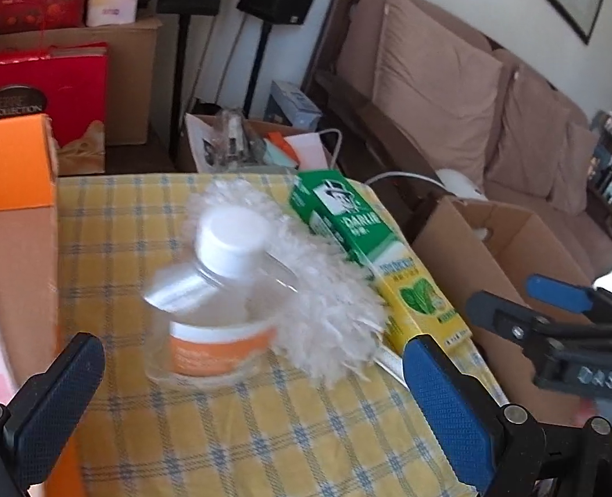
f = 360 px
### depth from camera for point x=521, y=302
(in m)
0.310 m

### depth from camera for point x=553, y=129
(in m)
1.296 m

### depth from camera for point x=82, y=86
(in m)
0.447 m

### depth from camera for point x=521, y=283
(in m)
0.540 m

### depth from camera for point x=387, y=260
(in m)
0.315 m

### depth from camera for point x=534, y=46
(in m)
1.276 m

